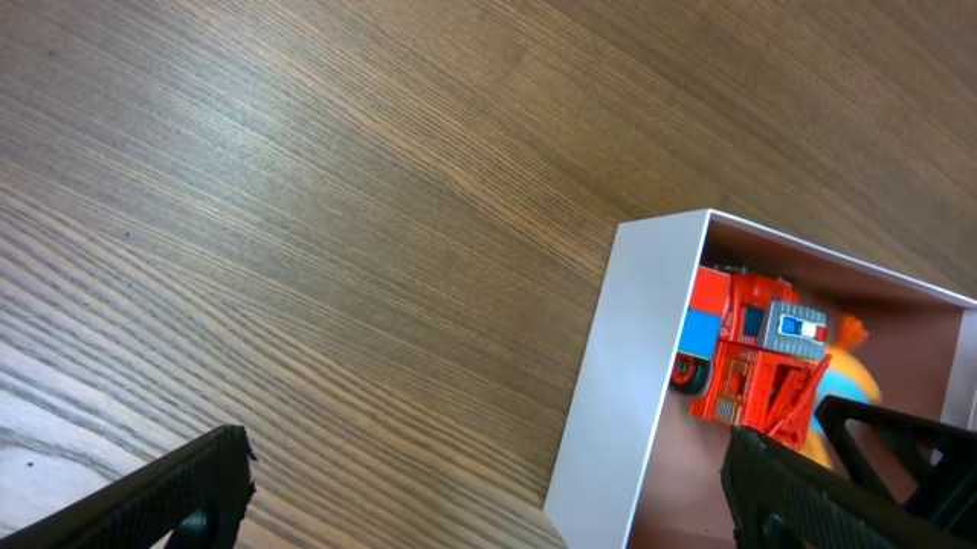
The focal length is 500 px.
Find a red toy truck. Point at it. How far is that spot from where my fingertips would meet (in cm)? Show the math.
Where the fingertips would meet: pixel (485, 451), depth ≈ 9.5 cm
Red toy truck: pixel (751, 359), depth ≈ 26.0 cm
Ahead = object depth - fingertip depth = 26.0 - 9.5 = 16.5 cm
Right of the fingertips ≈ 13.9 cm
Down from the fingertips ≈ 1.0 cm
Distance = sqrt(ahead^2 + right^2 + down^2) = sqrt(16.5^2 + 13.9^2 + 1.0^2) = 21.6 cm
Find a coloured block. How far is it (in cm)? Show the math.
Pixel: (699, 328)
Opposite edges: (694, 356), (705, 314)
Size in pixels = sqrt((705 - 694)^2 + (356 - 314)^2) = 43 px
Physical size ≈ 2.3 cm
Distance = focal length * physical size / size in pixels = 500 * 2.3 / 43 = 26.7 cm
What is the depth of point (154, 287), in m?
0.263
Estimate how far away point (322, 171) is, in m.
0.281
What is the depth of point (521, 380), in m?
0.307
